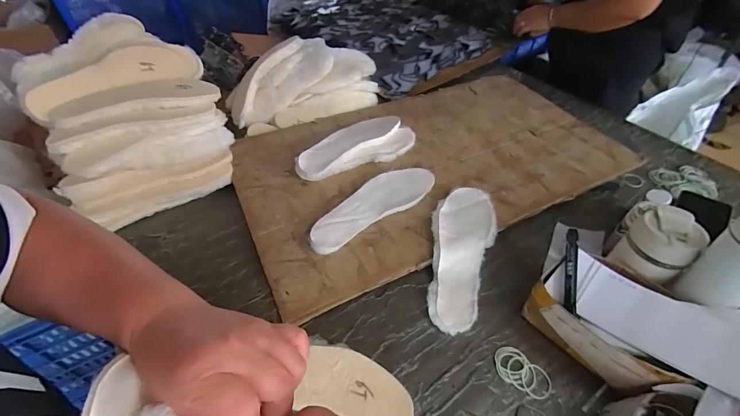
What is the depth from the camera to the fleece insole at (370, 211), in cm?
66.2
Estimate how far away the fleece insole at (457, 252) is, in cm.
60.1
